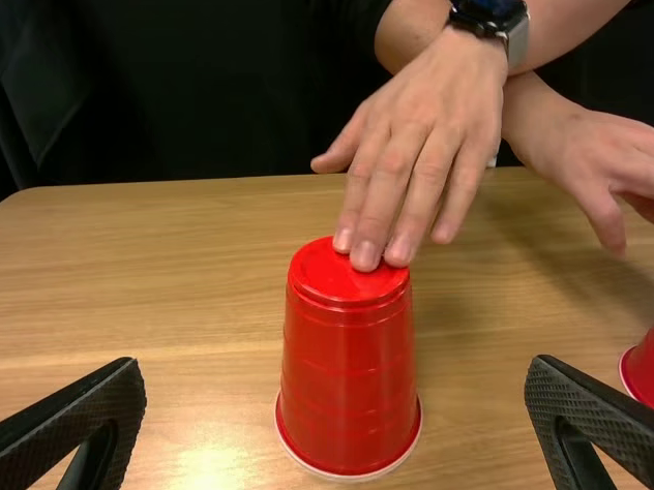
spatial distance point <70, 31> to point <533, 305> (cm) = 71.0
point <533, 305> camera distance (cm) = 35.1
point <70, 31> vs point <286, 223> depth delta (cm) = 10.5
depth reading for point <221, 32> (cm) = 59.2
